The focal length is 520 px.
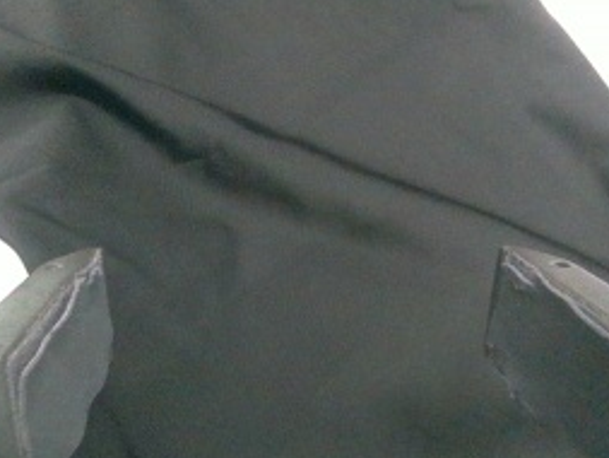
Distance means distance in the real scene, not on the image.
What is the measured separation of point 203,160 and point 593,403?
0.121 metres

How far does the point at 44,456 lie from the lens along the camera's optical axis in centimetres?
6.4

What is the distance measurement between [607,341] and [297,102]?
128 millimetres

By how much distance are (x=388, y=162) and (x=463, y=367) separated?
0.230 feet

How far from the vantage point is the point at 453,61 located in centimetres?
20.7

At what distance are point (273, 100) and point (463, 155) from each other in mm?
71

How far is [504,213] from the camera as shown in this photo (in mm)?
189

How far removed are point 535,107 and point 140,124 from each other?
0.479ft

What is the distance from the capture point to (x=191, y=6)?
0.582 ft

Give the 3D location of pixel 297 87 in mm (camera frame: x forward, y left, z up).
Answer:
(180, 3, 48)

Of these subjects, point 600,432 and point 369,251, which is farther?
point 369,251

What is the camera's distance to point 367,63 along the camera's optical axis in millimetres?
194

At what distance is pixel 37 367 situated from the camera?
0.208ft

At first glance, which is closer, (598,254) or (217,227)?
(217,227)

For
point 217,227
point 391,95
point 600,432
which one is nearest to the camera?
point 600,432

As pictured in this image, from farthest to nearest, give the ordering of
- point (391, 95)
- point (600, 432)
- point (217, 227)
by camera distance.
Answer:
point (391, 95) → point (217, 227) → point (600, 432)

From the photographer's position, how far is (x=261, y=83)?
6.95 inches

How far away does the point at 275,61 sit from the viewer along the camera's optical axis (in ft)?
0.594

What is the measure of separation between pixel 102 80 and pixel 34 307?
0.109m

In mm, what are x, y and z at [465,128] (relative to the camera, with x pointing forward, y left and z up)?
(197, -58, 36)

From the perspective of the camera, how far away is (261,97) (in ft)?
0.573

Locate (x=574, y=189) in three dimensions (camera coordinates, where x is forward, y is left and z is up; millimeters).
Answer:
(201, -97, 14)

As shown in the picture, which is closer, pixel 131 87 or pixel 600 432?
pixel 600 432
